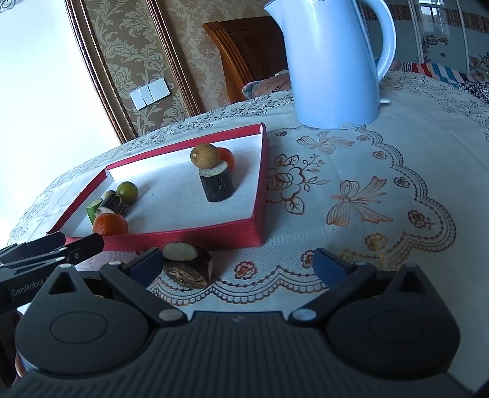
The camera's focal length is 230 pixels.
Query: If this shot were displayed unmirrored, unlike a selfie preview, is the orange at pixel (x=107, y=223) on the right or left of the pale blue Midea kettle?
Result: left
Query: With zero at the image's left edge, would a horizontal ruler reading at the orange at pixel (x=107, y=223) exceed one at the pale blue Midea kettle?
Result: no
